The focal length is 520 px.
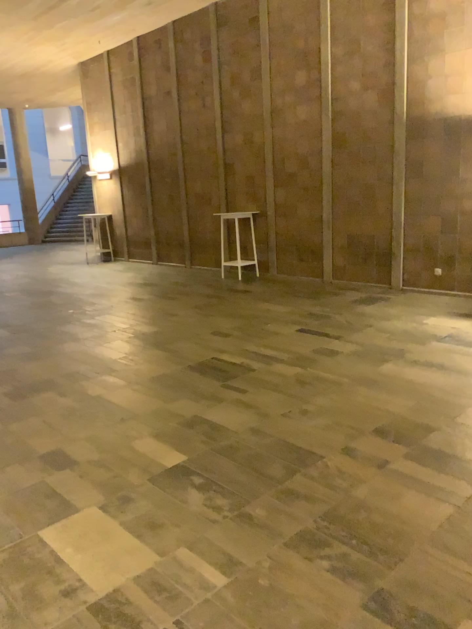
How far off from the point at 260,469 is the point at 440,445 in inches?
43.1

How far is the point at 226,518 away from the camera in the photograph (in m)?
2.49

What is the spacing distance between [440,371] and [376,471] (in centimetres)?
178

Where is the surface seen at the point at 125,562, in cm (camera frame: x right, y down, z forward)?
(-47, 109, 222)

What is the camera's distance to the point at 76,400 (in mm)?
4035

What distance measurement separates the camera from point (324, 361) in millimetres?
4668

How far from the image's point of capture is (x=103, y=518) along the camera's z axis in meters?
2.54

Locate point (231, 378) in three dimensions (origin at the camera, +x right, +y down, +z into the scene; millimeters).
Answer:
(-33, 595, 4387)

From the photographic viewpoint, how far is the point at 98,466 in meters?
3.03

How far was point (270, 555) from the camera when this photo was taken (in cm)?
223

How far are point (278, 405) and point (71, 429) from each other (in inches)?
56.9

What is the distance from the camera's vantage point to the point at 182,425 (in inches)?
139

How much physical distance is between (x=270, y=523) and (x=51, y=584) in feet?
3.19

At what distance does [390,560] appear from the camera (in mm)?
2166

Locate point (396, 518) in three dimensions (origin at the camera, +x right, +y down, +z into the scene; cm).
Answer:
(75, 98, 243)

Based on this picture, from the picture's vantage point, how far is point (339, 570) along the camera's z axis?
2125mm

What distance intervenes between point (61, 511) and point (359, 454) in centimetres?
165
